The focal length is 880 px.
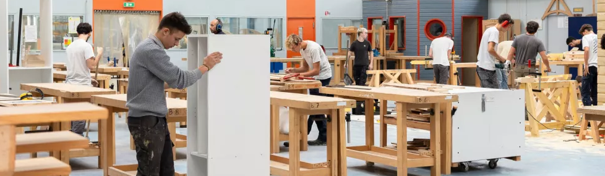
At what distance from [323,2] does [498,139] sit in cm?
1494

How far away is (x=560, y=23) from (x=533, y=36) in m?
9.05

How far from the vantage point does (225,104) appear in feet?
19.1

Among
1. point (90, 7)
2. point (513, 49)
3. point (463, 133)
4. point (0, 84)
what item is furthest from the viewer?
point (90, 7)

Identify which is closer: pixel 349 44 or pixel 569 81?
pixel 569 81

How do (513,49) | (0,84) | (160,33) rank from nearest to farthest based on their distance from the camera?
1. (160,33)
2. (0,84)
3. (513,49)

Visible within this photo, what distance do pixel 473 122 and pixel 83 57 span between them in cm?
444

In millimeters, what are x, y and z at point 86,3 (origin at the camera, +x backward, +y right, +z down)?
(-19525, -4755, -1867)

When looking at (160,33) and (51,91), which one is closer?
(160,33)

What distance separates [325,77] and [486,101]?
8.34 feet

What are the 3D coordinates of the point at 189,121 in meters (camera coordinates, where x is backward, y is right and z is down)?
(-6.06, -0.77, 0.23)

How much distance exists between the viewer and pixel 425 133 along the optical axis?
38.4 ft

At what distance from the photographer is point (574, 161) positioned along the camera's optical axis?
922cm

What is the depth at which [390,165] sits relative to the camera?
8159 millimetres

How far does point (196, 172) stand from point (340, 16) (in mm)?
17615

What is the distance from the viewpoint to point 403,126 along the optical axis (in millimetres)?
7931

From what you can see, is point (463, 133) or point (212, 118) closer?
point (212, 118)

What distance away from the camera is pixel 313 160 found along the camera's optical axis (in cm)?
943

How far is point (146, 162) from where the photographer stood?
5644 mm

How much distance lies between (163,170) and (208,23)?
1535cm

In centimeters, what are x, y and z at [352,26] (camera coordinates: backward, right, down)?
(-2291, 131, -162)

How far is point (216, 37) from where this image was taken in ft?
18.8

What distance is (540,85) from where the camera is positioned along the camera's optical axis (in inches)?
458
